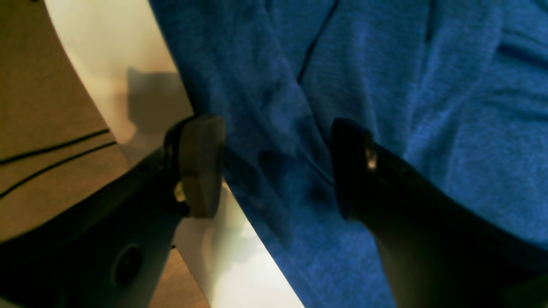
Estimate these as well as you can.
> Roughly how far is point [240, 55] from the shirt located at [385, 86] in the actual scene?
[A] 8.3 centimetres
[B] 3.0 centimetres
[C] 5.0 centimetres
[A] 8.3 centimetres
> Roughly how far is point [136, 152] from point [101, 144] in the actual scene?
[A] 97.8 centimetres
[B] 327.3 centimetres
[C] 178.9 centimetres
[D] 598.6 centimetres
[A] 97.8 centimetres
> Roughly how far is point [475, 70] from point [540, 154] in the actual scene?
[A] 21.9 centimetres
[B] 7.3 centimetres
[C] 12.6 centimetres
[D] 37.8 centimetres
[B] 7.3 centimetres
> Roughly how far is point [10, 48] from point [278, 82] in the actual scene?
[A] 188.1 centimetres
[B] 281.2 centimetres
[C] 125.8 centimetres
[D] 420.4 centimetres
[C] 125.8 centimetres
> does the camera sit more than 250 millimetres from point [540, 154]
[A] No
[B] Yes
[A] No
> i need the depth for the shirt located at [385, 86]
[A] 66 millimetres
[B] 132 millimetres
[B] 132 millimetres
